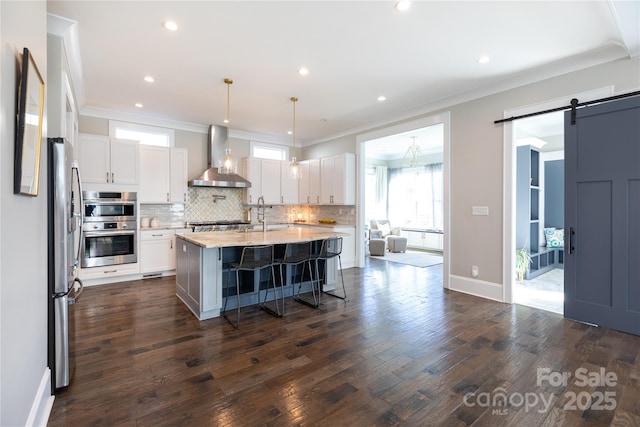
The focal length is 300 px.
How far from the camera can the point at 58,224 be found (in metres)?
2.04

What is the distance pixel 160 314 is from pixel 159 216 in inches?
109

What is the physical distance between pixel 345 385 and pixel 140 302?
3.13 metres

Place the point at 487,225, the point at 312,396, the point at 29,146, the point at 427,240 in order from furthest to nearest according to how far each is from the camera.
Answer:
1. the point at 427,240
2. the point at 487,225
3. the point at 312,396
4. the point at 29,146

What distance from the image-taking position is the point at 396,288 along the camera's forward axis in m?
4.74

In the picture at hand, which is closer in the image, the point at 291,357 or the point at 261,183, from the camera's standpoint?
the point at 291,357

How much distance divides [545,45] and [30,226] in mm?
4475

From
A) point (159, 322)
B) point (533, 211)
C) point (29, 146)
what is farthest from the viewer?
point (533, 211)

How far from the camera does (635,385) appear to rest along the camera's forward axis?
2197 mm

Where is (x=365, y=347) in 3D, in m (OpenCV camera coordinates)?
(0.41, 1.22, 2.77)

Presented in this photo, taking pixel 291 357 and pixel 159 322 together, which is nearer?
pixel 291 357

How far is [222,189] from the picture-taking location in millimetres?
6609

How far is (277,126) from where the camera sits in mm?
6277

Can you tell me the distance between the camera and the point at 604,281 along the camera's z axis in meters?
3.20

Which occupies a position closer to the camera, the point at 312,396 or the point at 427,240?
the point at 312,396

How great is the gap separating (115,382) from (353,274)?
4064mm

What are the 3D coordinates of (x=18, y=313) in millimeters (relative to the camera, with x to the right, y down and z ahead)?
(-1425, 473, 1438)

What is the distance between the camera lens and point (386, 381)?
2232 mm

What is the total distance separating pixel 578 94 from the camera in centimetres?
338

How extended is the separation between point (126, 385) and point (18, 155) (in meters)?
1.70

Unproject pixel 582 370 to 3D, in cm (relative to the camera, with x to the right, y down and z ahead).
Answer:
(206, 123, 239)

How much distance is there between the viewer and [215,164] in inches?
243

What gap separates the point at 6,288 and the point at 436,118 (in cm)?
498
